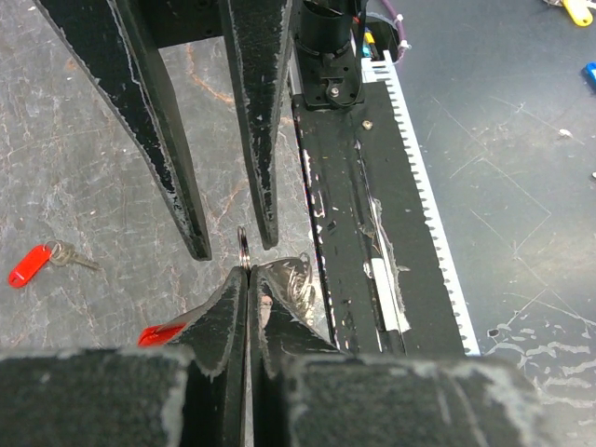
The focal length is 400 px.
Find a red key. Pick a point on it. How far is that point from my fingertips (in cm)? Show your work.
Where the fingertips would meet: pixel (248, 275), depth ≈ 14.9 cm
Red key: pixel (37, 256), depth ≈ 39.7 cm
Ahead = object depth - fingertip depth = 39.7 - 14.9 = 24.8 cm
Right of the fingertips ≈ -21.3 cm
Down from the fingertips ≈ 1.3 cm
Straight-line distance = sqrt(ahead^2 + right^2 + down^2) = sqrt(24.8^2 + (-21.3)^2 + 1.3^2) = 32.7 cm
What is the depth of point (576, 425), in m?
0.334
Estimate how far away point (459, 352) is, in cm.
35.7
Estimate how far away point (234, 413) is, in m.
0.055
